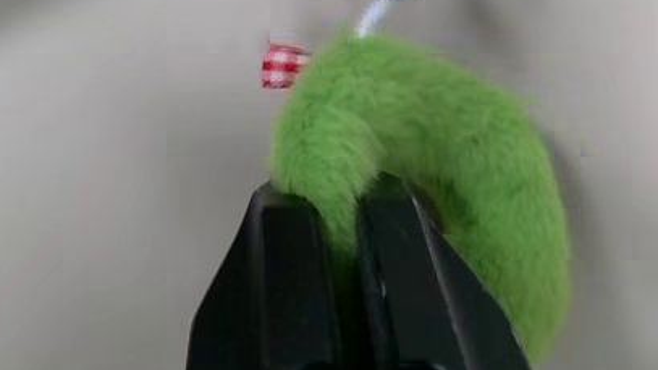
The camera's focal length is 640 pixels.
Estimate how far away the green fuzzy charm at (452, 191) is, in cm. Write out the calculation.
Real size ≈ 4.8 cm
Endpoints: (284, 107), (570, 250)
Size in pixels = √((570 − 284)² + (250 − 107)²) = 320 px
Distance from the camera = focal length × real size ÷ size in pixels = 640 × 4.8 ÷ 320 = 9.6 cm
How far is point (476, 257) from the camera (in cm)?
9.4
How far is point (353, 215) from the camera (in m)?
0.08
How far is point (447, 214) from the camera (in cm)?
9.7
